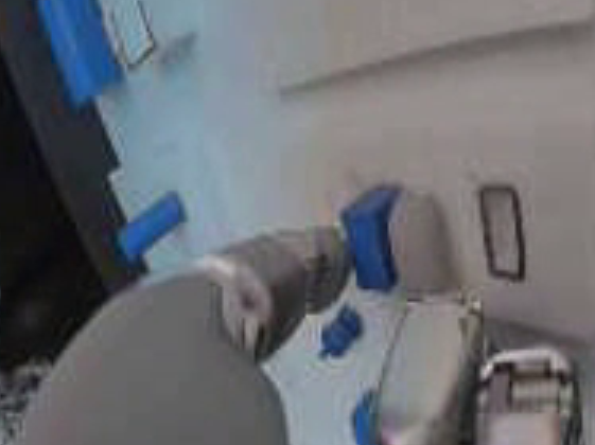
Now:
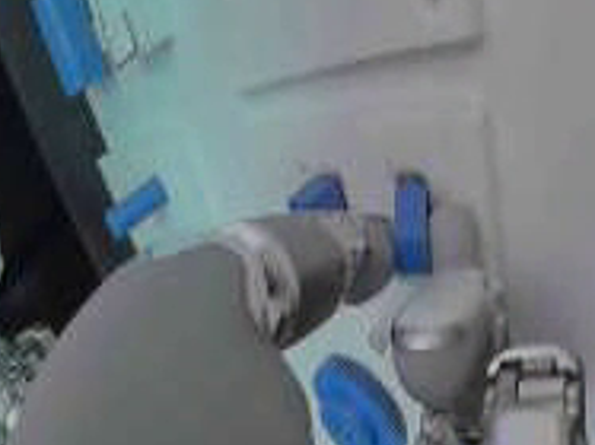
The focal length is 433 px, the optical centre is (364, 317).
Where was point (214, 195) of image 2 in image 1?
[240, 211]
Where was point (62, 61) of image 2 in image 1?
[69, 67]
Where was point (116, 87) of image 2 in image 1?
[128, 92]
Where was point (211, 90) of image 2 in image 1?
[241, 90]
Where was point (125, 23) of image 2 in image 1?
[141, 18]
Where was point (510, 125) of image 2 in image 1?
out of view
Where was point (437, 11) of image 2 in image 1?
out of view
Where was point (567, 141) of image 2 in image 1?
out of view
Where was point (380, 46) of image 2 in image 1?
[469, 27]
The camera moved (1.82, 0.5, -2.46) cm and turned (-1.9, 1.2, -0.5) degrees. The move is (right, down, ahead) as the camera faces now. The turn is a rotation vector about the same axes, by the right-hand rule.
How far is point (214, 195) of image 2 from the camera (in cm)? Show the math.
Match in image 1: (240, 211)
Lens distortion: too large to triangulate
Depth by eye: about 22.1 cm
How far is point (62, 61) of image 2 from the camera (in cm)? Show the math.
Match in image 1: (69, 67)
Lens distortion: too large to triangulate
Depth by eye: about 20.9 cm
